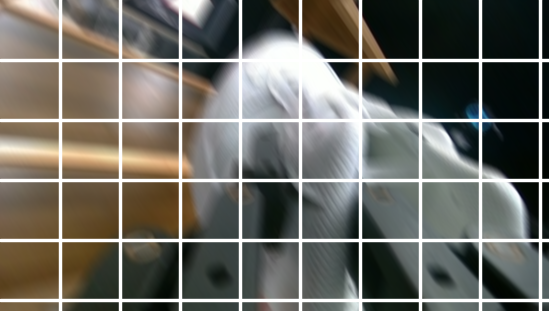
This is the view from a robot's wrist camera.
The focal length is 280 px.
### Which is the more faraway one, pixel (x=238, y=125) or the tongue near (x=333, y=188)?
pixel (x=238, y=125)

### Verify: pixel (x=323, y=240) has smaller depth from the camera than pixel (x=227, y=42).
Yep

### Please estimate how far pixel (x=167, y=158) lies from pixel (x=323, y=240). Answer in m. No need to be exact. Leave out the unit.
0.52

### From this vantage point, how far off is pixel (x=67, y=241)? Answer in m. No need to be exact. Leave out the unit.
0.31

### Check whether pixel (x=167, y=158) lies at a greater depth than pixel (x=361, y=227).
Yep

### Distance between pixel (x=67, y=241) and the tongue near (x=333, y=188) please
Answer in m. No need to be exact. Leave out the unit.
0.35

